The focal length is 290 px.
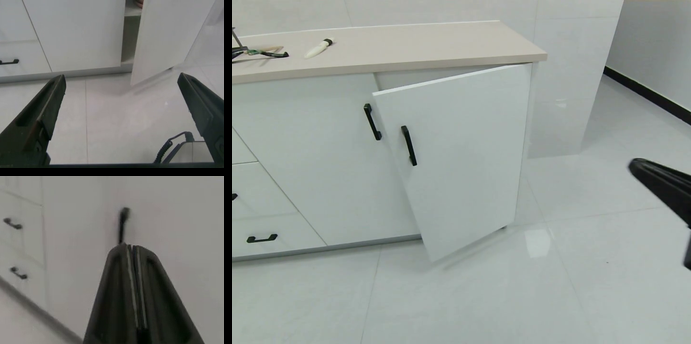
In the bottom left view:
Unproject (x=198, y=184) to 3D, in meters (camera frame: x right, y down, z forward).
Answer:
(0.166, -0.144, 0.557)

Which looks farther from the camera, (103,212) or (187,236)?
(103,212)

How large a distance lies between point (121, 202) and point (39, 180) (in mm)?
345

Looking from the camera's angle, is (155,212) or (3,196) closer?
(155,212)

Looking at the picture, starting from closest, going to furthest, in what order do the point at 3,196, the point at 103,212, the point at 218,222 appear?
1. the point at 218,222
2. the point at 103,212
3. the point at 3,196

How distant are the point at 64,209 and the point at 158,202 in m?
0.341

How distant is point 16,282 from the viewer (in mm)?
1269

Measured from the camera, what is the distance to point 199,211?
1.882 ft

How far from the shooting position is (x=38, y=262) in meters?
1.074

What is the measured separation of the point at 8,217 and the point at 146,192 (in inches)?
27.06

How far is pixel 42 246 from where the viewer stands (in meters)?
1.018

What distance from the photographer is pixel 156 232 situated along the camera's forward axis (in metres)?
0.659

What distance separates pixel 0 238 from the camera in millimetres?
1248

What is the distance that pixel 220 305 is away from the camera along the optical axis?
0.596 meters

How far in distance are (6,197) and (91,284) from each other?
0.511m

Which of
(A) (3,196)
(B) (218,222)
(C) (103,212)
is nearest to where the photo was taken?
(B) (218,222)

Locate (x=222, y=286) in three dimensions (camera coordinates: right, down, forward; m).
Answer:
(0.222, 0.054, 0.581)

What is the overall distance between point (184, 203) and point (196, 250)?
10.0cm

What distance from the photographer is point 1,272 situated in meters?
1.360

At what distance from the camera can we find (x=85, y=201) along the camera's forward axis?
794 millimetres

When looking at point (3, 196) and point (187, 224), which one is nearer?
point (187, 224)

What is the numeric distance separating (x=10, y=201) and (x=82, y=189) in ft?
1.427

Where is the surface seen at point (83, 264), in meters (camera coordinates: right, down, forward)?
(-0.084, 0.014, 0.880)
